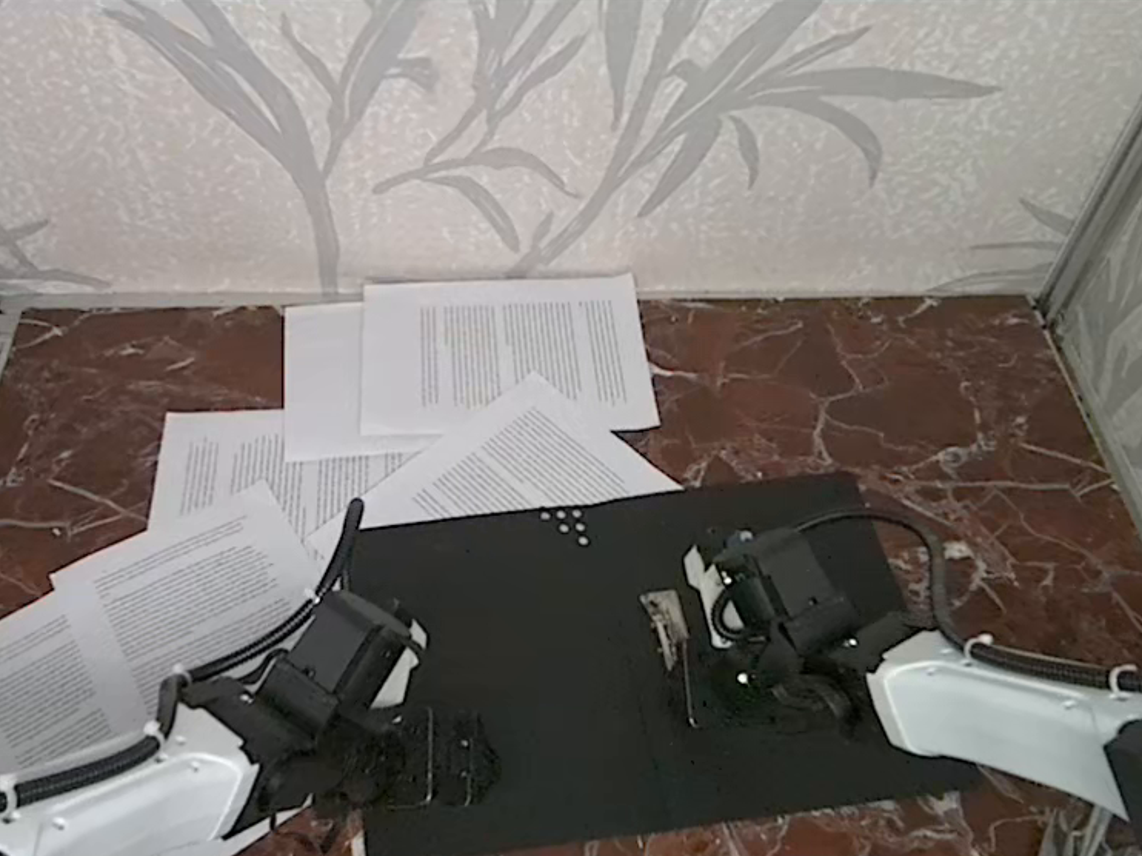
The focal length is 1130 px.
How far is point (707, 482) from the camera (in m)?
1.092
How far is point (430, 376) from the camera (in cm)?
117.3
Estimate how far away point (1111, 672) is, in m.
0.553
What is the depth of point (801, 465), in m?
1.107
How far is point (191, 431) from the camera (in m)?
1.123
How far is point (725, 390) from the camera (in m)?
1.170
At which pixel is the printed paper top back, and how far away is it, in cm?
(437, 354), 119.1 cm
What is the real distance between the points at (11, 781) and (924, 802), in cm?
70.5
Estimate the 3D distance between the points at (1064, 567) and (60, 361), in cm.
100.3
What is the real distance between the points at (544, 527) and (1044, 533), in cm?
46.7
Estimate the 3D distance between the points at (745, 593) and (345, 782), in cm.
29.6
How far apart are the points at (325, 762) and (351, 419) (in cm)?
48.7
